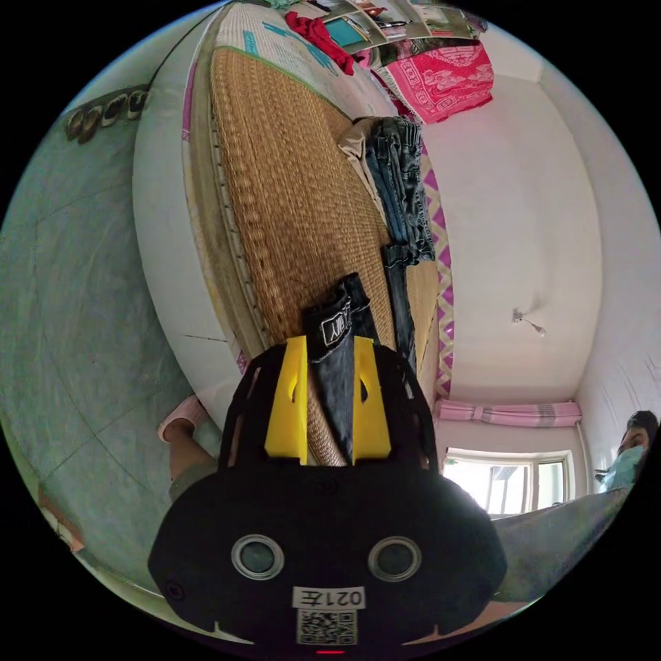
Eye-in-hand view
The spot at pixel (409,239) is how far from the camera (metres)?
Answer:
Roughly 0.504 m
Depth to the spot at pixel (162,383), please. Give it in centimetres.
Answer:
Roughly 62.3 cm
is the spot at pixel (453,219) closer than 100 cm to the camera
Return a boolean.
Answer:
False
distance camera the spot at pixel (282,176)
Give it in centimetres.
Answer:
Roughly 17.7 cm
